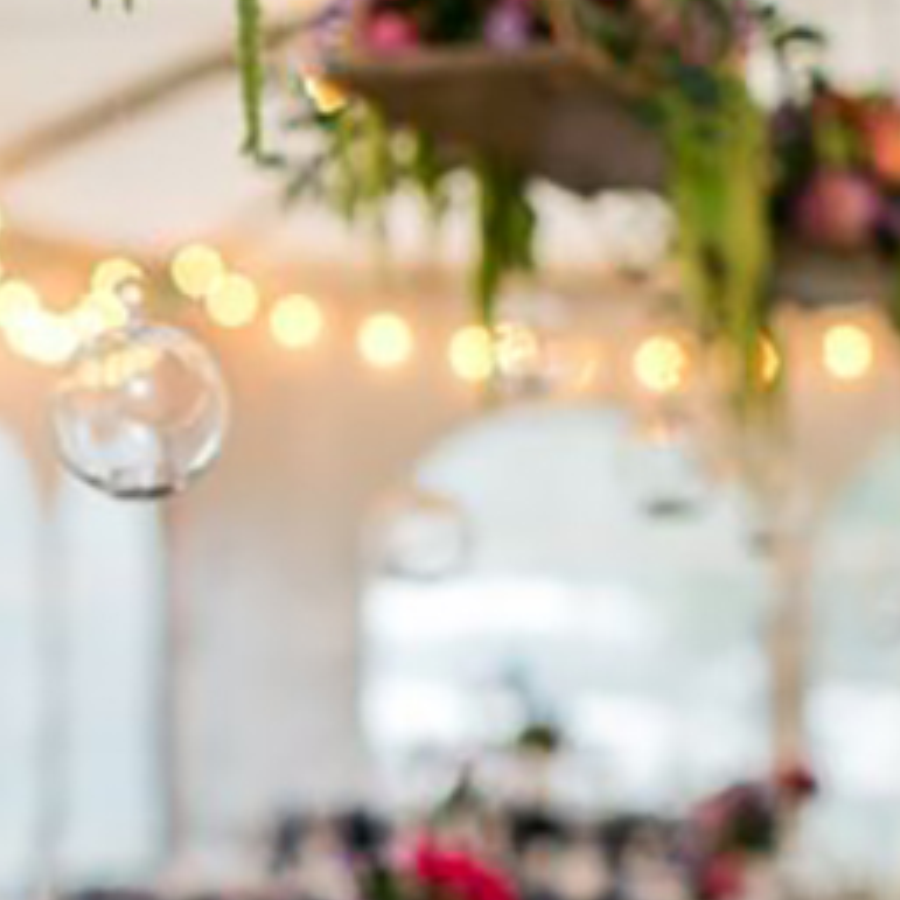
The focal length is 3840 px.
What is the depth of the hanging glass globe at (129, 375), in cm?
328.3
